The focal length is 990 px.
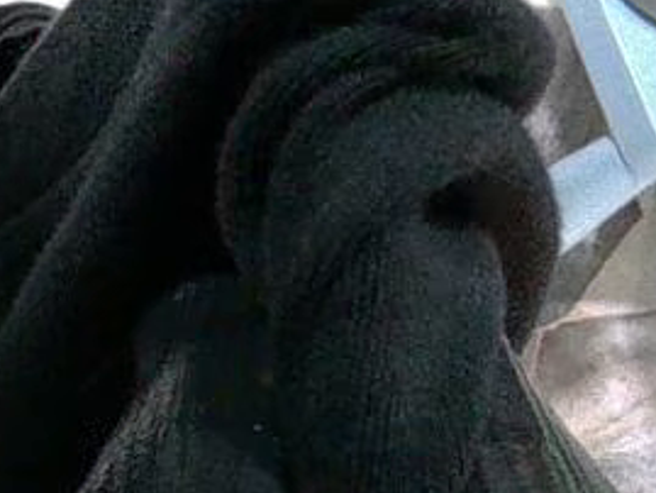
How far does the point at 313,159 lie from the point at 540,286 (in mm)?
22

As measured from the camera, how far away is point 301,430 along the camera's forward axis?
61 mm

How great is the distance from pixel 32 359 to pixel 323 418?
4.4cm

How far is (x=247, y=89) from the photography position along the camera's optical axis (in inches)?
2.87

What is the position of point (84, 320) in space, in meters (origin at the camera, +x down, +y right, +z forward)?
(0.007, -0.023, 0.090)

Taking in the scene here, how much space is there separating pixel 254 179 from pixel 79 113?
0.040 meters

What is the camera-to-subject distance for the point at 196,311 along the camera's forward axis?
0.077 m

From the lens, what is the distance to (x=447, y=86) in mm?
68

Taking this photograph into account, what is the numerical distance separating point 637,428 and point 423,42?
94.1cm

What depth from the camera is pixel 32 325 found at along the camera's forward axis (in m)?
0.093

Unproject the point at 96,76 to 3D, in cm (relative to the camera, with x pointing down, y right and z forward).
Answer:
(-1.8, -2.4, 10.0)

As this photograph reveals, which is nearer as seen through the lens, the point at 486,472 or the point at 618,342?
the point at 486,472

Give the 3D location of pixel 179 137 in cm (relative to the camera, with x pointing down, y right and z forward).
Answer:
(-0.9, -1.2, 7.8)

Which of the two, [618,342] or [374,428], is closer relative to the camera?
[374,428]

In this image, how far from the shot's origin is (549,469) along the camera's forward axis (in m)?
0.062

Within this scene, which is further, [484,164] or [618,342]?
[618,342]

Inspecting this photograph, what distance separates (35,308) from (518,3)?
0.053m

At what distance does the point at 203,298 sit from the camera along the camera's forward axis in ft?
0.257

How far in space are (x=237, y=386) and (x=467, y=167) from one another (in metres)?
0.021

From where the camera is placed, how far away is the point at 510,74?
0.070 meters

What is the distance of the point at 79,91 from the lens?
0.102m
